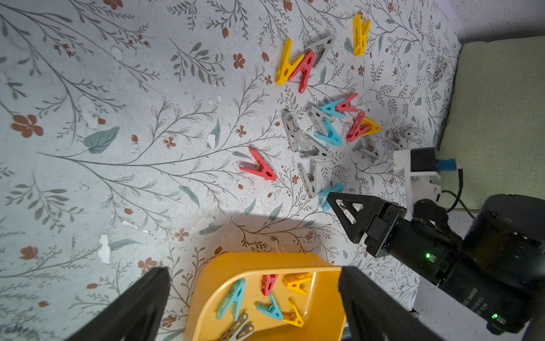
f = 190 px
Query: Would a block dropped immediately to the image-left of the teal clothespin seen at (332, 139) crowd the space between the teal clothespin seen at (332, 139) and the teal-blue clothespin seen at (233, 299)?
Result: yes
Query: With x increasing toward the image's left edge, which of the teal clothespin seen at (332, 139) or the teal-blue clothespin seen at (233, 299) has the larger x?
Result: the teal-blue clothespin
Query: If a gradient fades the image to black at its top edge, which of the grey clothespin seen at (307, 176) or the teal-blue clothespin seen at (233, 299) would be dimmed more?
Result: the grey clothespin
